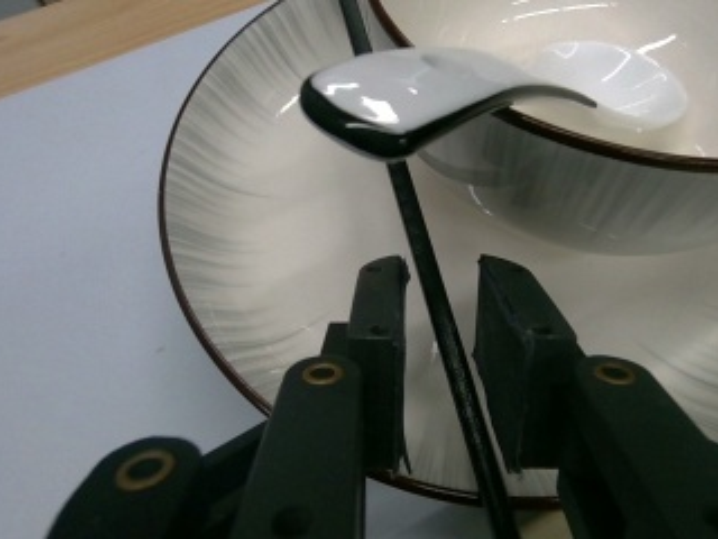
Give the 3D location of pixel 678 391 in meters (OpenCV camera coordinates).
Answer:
(0.073, 0.028, 0.106)

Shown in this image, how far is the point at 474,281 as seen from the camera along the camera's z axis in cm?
13.4

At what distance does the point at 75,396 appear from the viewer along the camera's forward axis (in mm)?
141

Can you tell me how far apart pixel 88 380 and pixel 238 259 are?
0.185 ft

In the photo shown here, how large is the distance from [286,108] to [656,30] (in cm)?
11.3

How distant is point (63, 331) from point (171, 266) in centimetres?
5.9

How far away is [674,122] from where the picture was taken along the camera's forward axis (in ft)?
0.416

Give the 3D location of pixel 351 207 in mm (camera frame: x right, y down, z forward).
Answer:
(-2, -19, 150)

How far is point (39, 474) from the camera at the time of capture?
132 mm

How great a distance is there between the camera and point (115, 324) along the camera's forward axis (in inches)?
5.92

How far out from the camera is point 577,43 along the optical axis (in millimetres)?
135

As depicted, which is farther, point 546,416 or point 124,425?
point 124,425

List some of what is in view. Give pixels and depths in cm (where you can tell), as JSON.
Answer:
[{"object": "thin black chopstick", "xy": [425, 270]}, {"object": "white ceramic spoon", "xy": [409, 102], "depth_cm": 5.7}, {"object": "plate", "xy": [252, 279], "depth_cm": 13.5}, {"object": "bowl", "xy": [701, 169], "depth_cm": 6.8}]

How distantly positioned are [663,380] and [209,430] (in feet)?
0.377

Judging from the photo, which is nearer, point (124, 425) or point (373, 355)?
point (373, 355)

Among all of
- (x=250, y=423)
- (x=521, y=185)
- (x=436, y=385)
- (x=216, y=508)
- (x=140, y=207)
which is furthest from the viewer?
(x=140, y=207)

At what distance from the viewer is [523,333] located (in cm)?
7.2

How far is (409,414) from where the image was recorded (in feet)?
0.353
